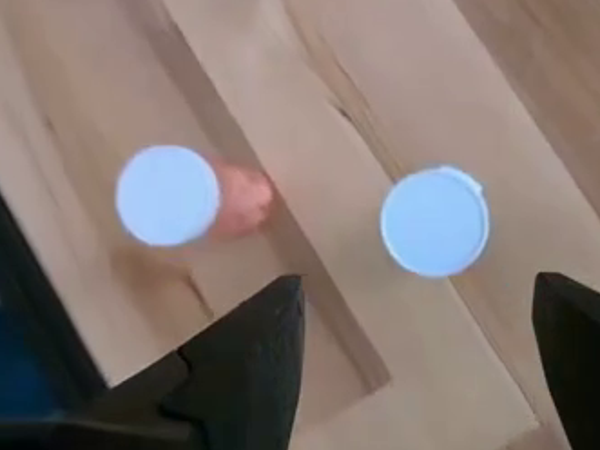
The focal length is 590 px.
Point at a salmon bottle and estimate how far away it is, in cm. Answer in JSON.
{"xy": [189, 196], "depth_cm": 15.0}
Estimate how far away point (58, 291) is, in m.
0.226
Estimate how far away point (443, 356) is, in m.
0.208
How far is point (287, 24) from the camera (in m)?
0.215
